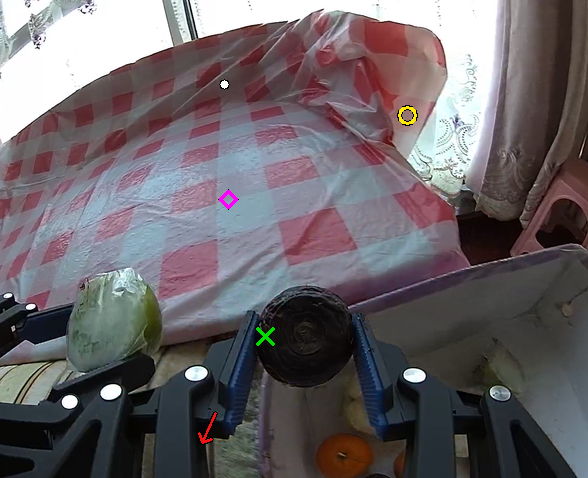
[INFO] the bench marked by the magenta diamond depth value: 302 millimeters
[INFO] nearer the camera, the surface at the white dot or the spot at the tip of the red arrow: the spot at the tip of the red arrow
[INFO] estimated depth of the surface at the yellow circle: 348 millimeters
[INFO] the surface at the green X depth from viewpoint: 104 millimeters
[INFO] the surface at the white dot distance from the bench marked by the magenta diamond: 390 millimeters
